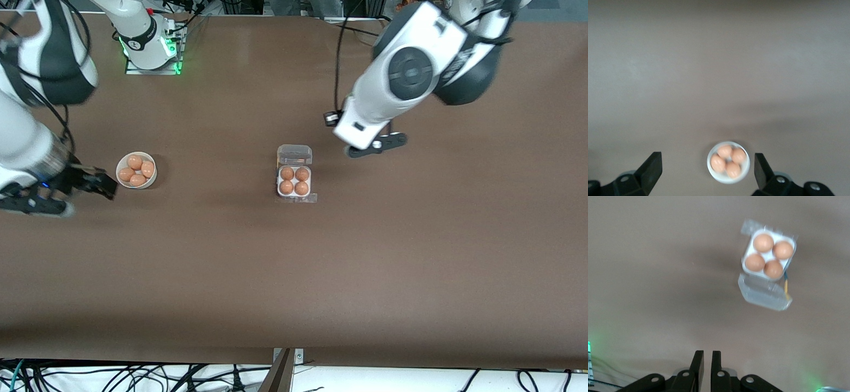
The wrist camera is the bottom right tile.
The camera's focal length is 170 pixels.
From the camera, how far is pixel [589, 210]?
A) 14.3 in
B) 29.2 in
A) 14.3 in
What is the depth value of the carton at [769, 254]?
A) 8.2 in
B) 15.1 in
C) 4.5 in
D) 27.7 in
B) 15.1 in
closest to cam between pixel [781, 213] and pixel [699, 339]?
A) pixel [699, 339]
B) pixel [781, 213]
B) pixel [781, 213]
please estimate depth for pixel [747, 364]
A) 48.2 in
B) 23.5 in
B) 23.5 in
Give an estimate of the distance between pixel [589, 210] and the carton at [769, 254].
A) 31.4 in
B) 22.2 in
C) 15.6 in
C) 15.6 in
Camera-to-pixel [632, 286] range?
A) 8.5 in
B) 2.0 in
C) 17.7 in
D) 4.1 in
C) 17.7 in
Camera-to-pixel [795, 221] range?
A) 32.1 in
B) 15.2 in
B) 15.2 in
